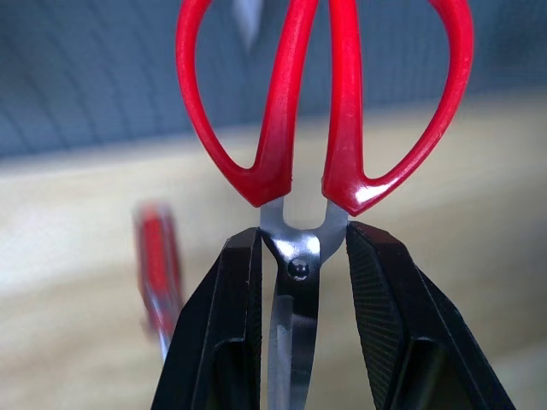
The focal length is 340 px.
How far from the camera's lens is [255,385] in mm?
69

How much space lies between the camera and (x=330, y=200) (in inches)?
3.62

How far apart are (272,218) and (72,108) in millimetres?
233

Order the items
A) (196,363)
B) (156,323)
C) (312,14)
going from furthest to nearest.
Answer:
(156,323)
(312,14)
(196,363)

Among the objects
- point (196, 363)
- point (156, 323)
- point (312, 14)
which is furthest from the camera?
point (156, 323)

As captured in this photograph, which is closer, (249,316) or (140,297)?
(249,316)

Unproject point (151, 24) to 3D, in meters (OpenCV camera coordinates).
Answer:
(-0.080, -0.120, 0.219)

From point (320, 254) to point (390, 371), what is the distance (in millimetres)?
37

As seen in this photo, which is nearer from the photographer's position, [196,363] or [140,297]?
[196,363]

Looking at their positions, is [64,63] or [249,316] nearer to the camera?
[249,316]

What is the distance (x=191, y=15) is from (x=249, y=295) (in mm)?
73

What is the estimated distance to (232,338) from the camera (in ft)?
0.198

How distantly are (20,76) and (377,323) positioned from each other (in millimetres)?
270

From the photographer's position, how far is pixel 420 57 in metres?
0.304

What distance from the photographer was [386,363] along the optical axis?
6.6 centimetres

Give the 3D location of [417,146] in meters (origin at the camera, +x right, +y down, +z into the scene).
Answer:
(0.039, -0.016, 0.091)

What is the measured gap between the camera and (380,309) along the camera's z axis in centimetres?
7.0

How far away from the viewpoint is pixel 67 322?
8.19 inches

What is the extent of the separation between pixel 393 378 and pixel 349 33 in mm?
79

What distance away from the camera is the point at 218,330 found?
62 millimetres

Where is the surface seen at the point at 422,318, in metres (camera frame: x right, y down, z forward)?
(0.028, 0.021, 0.062)

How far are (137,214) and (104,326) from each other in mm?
88

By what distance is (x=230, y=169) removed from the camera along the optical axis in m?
0.092
